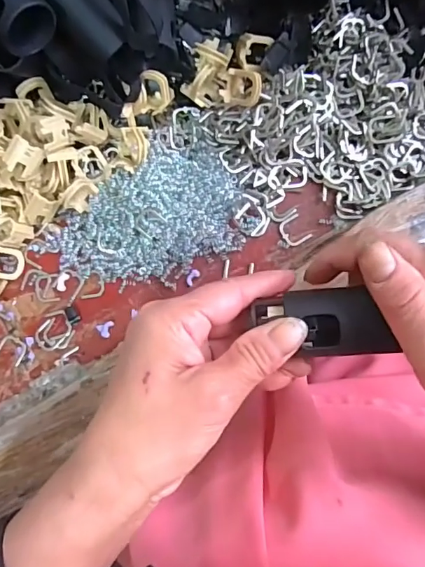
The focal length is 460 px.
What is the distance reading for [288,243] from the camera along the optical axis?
11.81 inches

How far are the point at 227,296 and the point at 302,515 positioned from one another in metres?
0.138

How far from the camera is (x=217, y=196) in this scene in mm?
294

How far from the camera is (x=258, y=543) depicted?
25.0 centimetres

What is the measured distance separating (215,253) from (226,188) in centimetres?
4.3

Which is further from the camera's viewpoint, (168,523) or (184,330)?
(168,523)

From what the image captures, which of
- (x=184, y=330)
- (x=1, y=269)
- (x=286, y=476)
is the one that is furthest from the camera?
(x=1, y=269)

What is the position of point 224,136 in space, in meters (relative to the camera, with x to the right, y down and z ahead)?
(0.008, -0.097, 0.299)

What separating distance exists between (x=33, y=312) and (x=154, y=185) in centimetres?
12.0

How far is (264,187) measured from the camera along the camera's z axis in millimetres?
301

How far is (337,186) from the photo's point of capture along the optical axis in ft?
0.982

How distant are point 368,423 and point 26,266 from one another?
27.7 centimetres

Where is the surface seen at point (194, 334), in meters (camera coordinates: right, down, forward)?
(-0.008, 0.022, 0.193)

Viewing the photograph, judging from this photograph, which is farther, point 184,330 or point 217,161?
point 217,161

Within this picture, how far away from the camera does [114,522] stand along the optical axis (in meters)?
0.176

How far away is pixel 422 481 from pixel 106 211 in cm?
25.7

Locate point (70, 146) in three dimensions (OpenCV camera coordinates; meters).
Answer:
(-0.092, -0.088, 0.290)

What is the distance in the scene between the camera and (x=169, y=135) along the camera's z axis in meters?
0.308

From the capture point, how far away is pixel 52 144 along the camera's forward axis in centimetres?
27.6

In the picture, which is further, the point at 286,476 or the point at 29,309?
the point at 29,309

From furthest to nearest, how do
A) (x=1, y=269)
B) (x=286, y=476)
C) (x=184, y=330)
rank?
1. (x=1, y=269)
2. (x=286, y=476)
3. (x=184, y=330)

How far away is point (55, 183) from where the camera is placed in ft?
0.952
